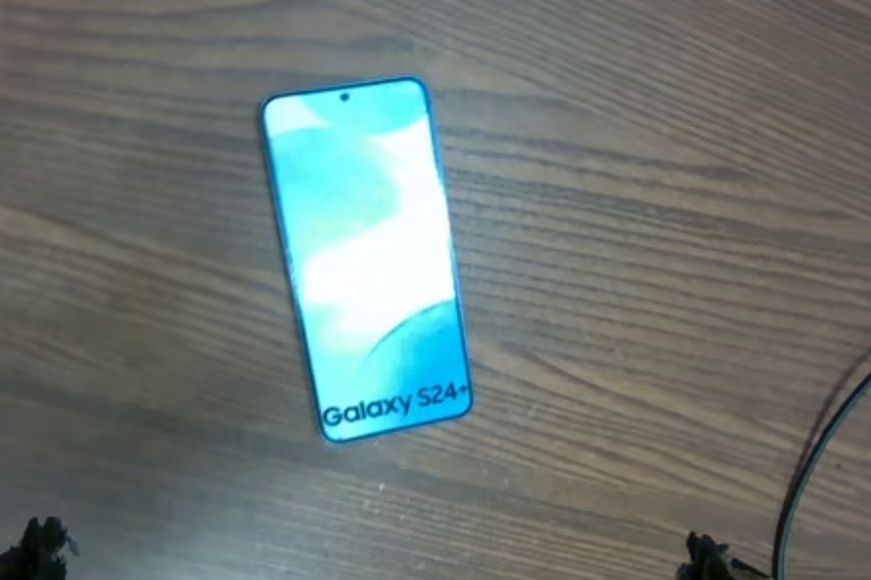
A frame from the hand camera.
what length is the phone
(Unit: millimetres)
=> Estimated 156 mm.
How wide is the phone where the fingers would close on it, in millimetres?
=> 76 mm
